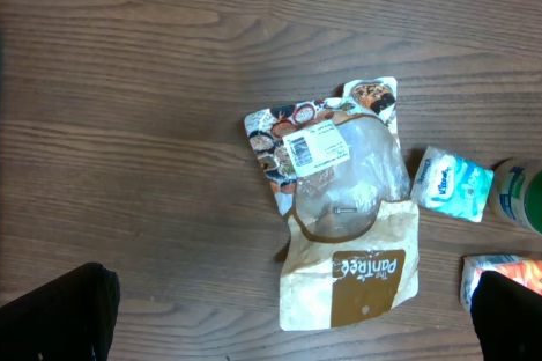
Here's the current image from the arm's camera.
Input: Measure the gap from the fingertips to the small barcode at [303, 157].
1. 467 millimeters
2. 106 millimeters
3. 223 millimeters
4. 980 millimeters
Output: 3
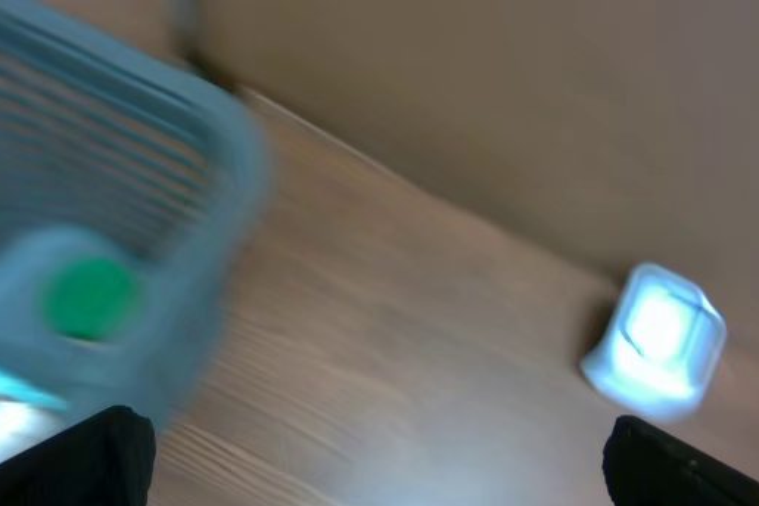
Input: Measure the gap from the fingertips to the grey basket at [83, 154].
1. 157 millimeters
2. 373 millimeters
3. 574 millimeters
4. 242 millimeters
Output: 2
